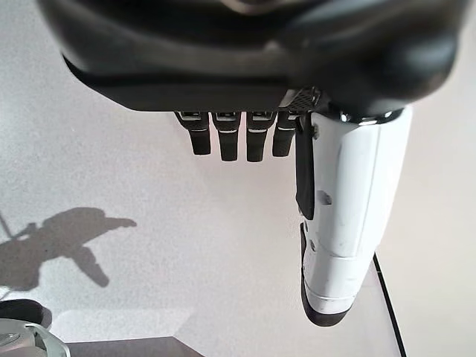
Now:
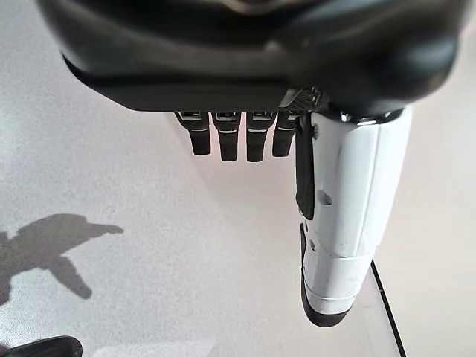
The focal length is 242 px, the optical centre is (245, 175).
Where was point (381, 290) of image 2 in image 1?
[378, 271]
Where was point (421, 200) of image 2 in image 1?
[423, 179]
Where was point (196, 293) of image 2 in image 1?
[175, 262]
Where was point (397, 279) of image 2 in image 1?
[395, 260]
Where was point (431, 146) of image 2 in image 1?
[436, 123]
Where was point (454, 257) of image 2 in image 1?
[456, 238]
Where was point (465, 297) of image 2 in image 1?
[464, 279]
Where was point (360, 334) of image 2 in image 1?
[353, 312]
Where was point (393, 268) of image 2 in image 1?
[392, 249]
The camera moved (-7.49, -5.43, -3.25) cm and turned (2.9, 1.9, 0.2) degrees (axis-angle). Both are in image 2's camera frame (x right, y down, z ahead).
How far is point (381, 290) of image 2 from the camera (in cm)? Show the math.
Same point in image 1: (378, 271)
Lens distortion: small
Without the rotation = (378, 271) rotated by (-2.9, -1.9, -0.2) degrees = (371, 283)
Disparity in x = 371 - 381 = -10 px
Pixels from centre = 371 - 245 = 126 px
Depth = (focal length * move right - pixels from centre * move ahead) / disparity = (242 * (-7.49) - 126 * (-3.25)) / (-10) = (-1812.58 - (-409.5)) / (-10) = -1403.08 / (-10) = 140.3 cm
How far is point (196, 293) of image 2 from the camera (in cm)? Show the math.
Same point in image 1: (175, 262)
Lens distortion: small
Without the rotation = (175, 262) rotated by (-2.9, -1.9, -0.2) degrees = (165, 277)
Disparity in x = 165 - 196 = -31 px
Pixels from centre = 165 - 245 = -80 px
Depth = (focal length * move right - pixels from centre * move ahead) / disparity = (242 * (-7.49) - (-80) * (-3.25)) / (-31) = (-1812.58 - 260) / (-31) = -2072.58 / (-31) = 66.9 cm
